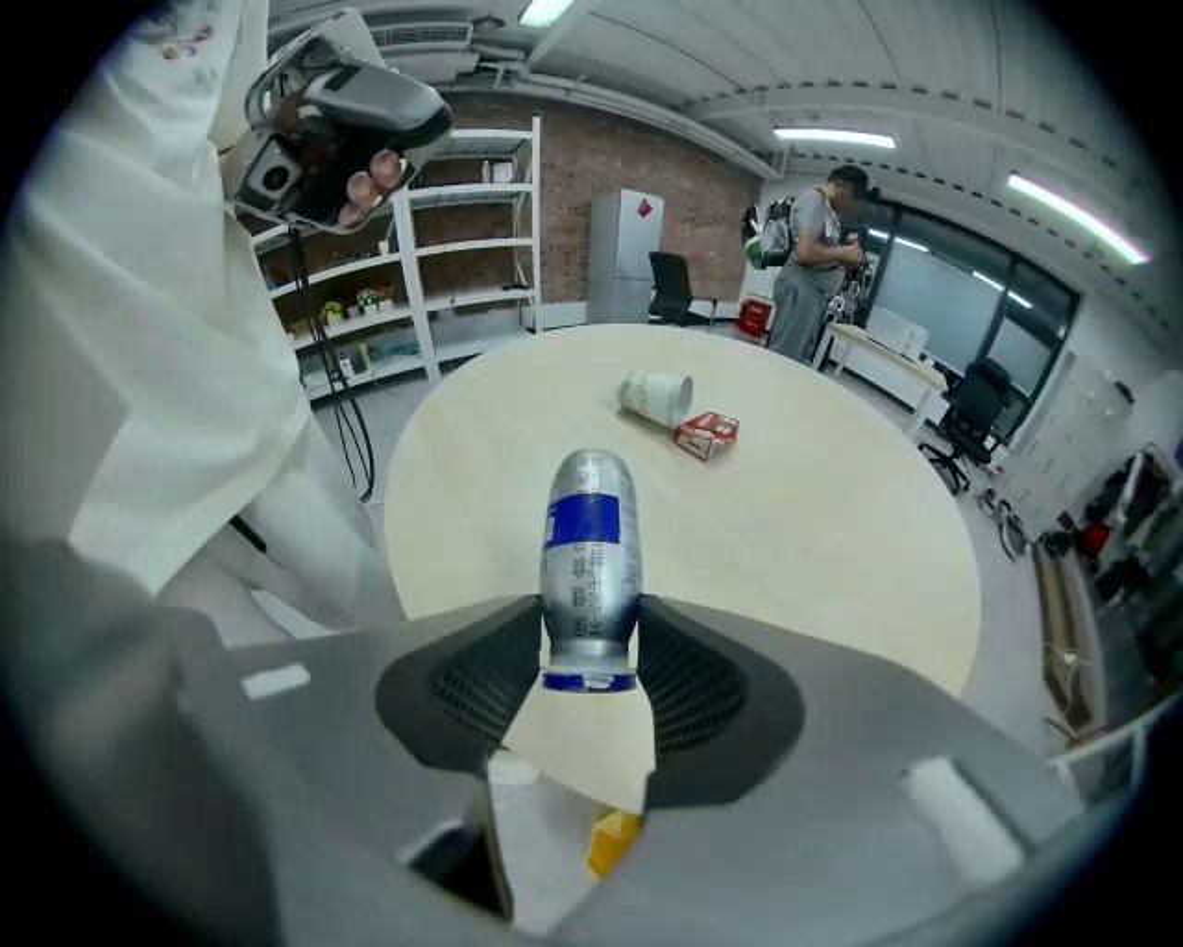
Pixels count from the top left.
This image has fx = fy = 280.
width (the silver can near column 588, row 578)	1.7in
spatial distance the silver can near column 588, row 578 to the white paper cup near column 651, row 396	11.4in
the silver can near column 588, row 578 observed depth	4.3in
